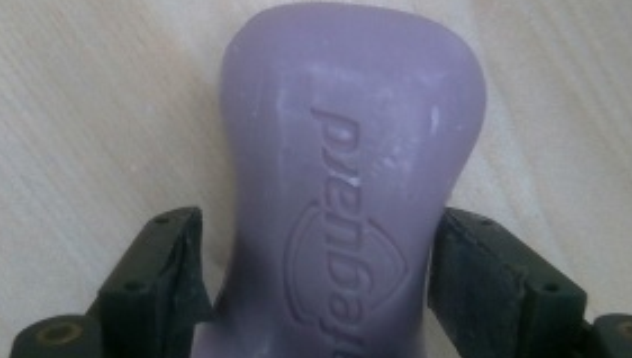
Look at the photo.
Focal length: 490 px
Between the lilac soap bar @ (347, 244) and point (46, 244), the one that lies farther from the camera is point (46, 244).
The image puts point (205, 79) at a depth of 0.116m.
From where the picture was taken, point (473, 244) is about 0.086m away.
